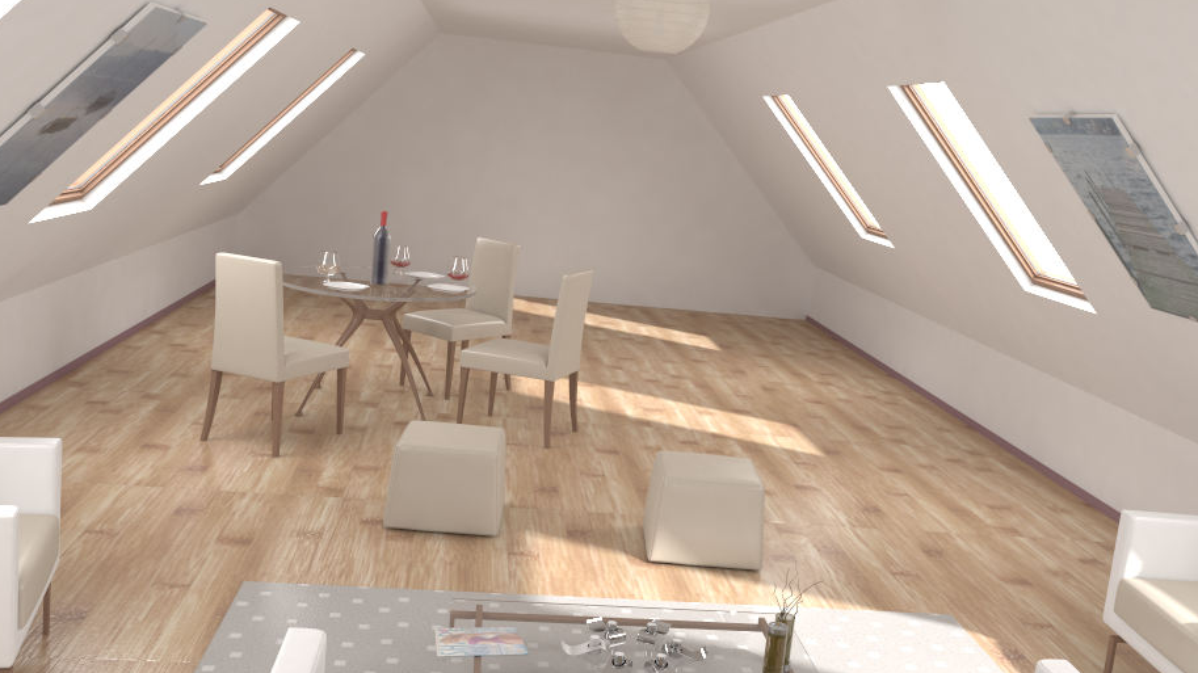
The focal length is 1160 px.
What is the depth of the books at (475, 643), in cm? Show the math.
Edge pixels: (436, 643), (524, 643)
Actual span ≈ 27.8 cm
Span in pixels = 524 - 436 = 88 px
Distance = focal length × actual span / span in pixels = 1160 × 27.8 / 88 = 366.5 cm
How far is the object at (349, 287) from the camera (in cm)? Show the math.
Edge pixels: (322, 284), (368, 289)
Actual span ≈ 25.9 cm
Span in pixels = √((368 - 322)² + (289 - 284)²) = 46 px
Distance = focal length × actual span / span in pixels = 1160 × 25.9 / 46 = 653.1 cm
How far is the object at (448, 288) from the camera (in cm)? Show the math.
Edge pixels: (426, 286), (470, 290)
Actual span ≈ 26.4 cm
Span in pixels = √((470 - 426)² + (290 - 286)²) = 44 px
Distance = focal length × actual span / span in pixels = 1160 × 26.4 / 44 = 696.0 cm
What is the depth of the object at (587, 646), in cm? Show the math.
Edge pixels: (562, 649), (607, 641)
Actual span ≈ 14.5 cm
Span in pixels = √((607 - 562)² + (649 - 641)²) = 46 px
Distance = focal length × actual span / span in pixels = 1160 × 14.5 / 46 = 365.7 cm
